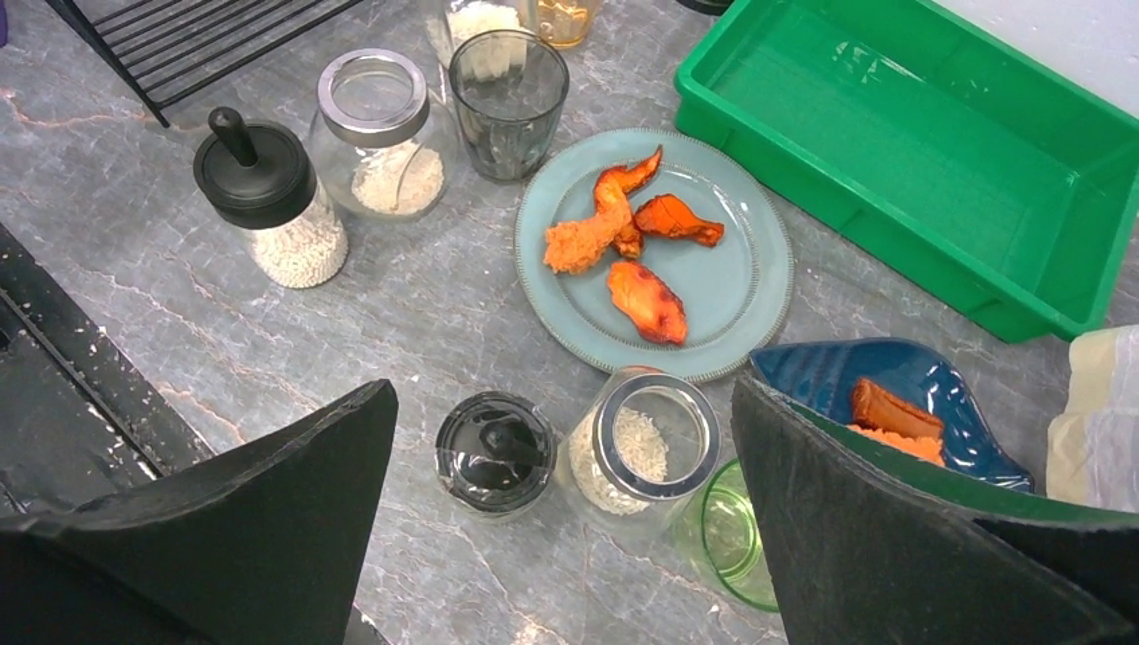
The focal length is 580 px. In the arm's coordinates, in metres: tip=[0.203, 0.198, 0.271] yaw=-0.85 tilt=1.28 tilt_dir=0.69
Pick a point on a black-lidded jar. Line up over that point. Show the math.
Black-lidded jar: pixel (494, 453)
Going straight down, the gripper lands at: (527, 473)
Error right in the image ≈ -0.017 m
Error up in the image ≈ 0.010 m
Image right, in the arm's axes = (cos(yaw), sin(yaw)) = (cos(-0.85), sin(-0.85)) = (0.660, -0.751)
Image up, in the arm's axes = (-sin(yaw), cos(yaw)) = (0.751, 0.660)
Move = error right × image right + error up × image up = -0.017 × (0.660, -0.751) + 0.010 × (0.751, 0.660) = (-0.004, 0.019) m
Target = tip + move = (0.203, 0.198) + (-0.004, 0.019) = (0.199, 0.217) m
Distance to move = √((-0.004)² + 0.019²) = 0.019 m
Lined up before moving (within 0.02 m)? 0.019 < 0.02, so yes
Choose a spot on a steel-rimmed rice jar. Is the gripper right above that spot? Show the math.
Steel-rimmed rice jar: pixel (646, 450)
Going straight down, the gripper lands at: (527, 473)
Error right in the image ≈ 0.063 m
Error up in the image ≈ 0.014 m
Image right, in the arm's axes = (cos(yaw), sin(yaw)) = (cos(-0.85), sin(-0.85)) = (0.660, -0.751)
Image up, in the arm's axes = (-sin(yaw), cos(yaw)) = (0.751, 0.660)
Move = error right × image right + error up × image up = 0.063 × (0.660, -0.751) + 0.014 × (0.751, 0.660) = (0.052, -0.038) m
Target = tip + move = (0.203, 0.198) + (0.052, -0.038) = (0.255, 0.160) m
Distance to move = √(0.052² + (-0.038)²) = 0.064 m
Lined up (within 0.02 m)? 0.064 ≥ 0.02, so no
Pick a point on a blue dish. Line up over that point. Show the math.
Blue dish: pixel (914, 390)
Going straight down, the gripper lands at: (527, 473)
Error right in the image ≈ 0.289 m
Error up in the image ≈ 0.076 m
Image right, in the arm's axes = (cos(yaw), sin(yaw)) = (cos(-0.85), sin(-0.85)) = (0.660, -0.751)
Image up, in the arm's axes = (-sin(yaw), cos(yaw)) = (0.751, 0.660)
Move = error right × image right + error up × image up = 0.289 × (0.660, -0.751) + 0.076 × (0.751, 0.660) = (0.248, -0.167) m
Target = tip + move = (0.203, 0.198) + (0.248, -0.167) = (0.451, 0.031) m
Distance to move = √(0.248² + (-0.167)²) = 0.299 m
Lined up before moving (within 0.02 m)? 0.299 ≥ 0.02, so no
